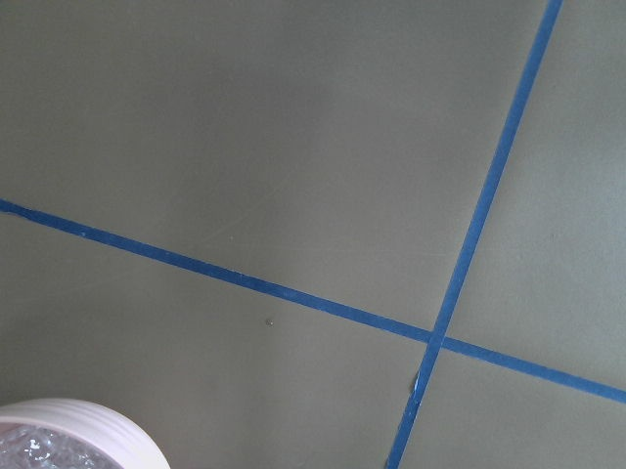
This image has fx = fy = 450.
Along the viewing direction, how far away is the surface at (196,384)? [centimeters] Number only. 36.3
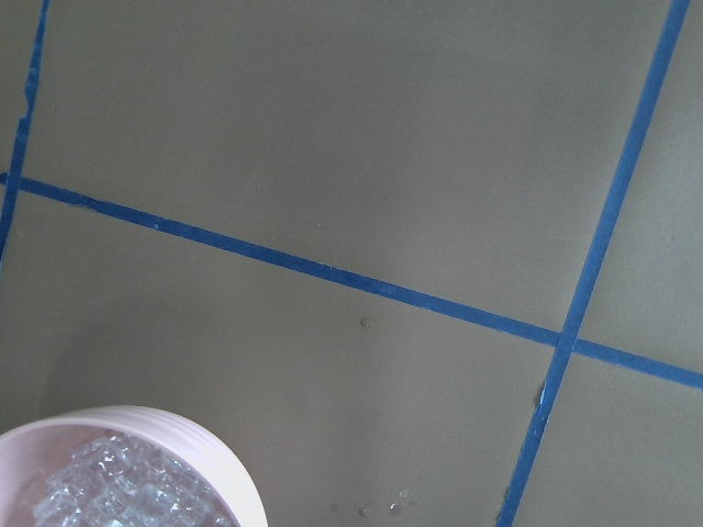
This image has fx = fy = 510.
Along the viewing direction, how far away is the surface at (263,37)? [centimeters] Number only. 33.7
